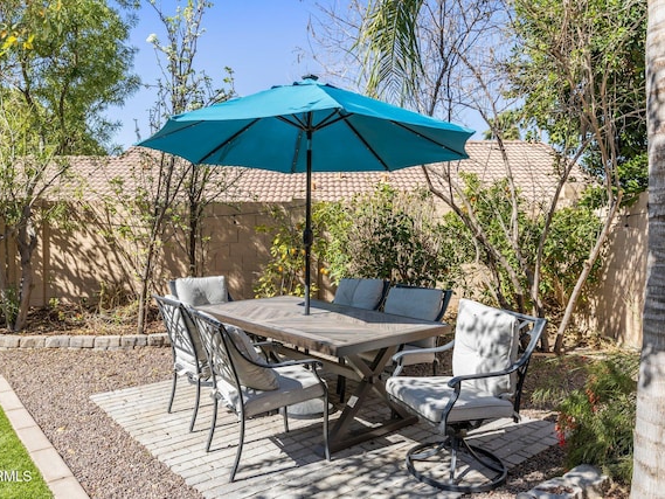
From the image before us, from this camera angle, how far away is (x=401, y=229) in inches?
256

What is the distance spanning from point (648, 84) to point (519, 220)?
4980 mm

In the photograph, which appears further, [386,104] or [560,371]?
[560,371]

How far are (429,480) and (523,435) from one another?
44.5 inches

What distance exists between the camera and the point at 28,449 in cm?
343

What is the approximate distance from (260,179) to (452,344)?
33.3 feet

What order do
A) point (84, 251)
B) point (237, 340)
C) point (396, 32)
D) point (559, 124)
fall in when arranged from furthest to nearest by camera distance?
point (84, 251)
point (559, 124)
point (396, 32)
point (237, 340)

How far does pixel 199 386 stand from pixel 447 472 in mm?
1835

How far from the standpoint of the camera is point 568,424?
10.5ft

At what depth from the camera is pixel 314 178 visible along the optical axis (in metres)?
13.0

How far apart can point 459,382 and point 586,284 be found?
4.99m

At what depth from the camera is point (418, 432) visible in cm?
393

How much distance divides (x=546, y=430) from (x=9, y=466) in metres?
3.72

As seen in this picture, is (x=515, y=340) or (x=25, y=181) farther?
(x=25, y=181)

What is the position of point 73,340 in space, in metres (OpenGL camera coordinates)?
(-3.18, -1.12, -6.28)

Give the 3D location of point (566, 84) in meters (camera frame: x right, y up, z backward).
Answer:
(2.90, 2.05, -6.49)

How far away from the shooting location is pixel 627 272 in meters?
6.35

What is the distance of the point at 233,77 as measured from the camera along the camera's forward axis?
6603 mm

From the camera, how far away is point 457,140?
393 cm

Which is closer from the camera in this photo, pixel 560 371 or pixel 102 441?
pixel 102 441

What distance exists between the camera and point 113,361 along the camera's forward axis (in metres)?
5.78

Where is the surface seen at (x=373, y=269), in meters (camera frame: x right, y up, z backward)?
(0.52, -0.25, -6.63)

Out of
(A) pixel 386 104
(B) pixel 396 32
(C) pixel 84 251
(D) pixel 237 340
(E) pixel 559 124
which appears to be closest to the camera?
(D) pixel 237 340
